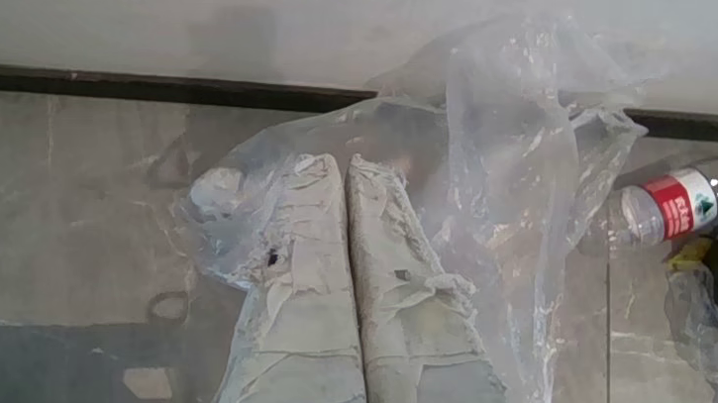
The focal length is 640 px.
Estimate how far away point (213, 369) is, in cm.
66.4
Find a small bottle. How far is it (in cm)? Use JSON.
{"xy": [660, 210], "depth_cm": 62.3}
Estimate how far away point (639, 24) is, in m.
0.504
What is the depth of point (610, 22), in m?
0.503
